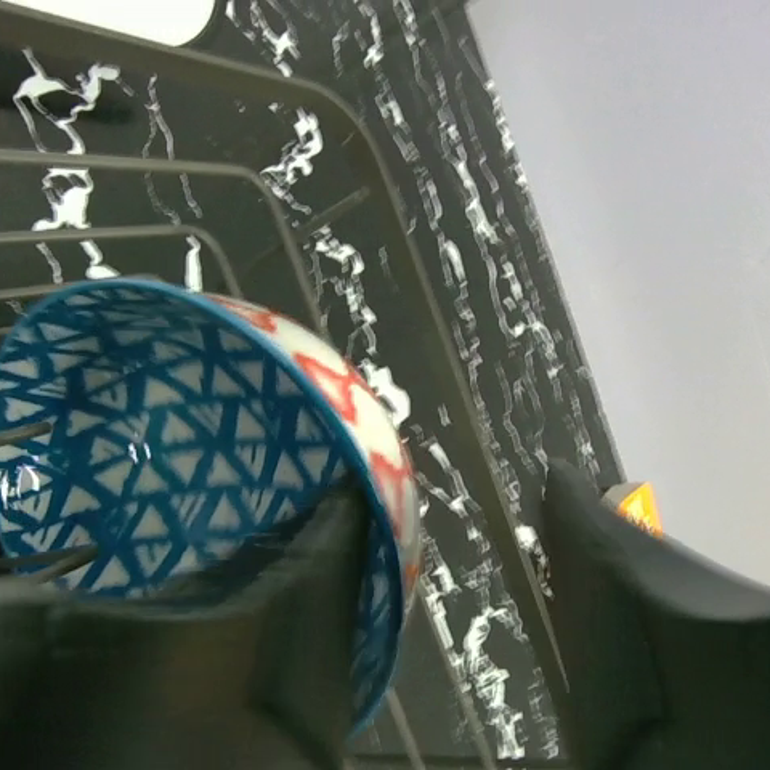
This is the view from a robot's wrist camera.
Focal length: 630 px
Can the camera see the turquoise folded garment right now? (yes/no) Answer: No.
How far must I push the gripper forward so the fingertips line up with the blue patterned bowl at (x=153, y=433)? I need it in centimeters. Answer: About 1.6 centimetres.
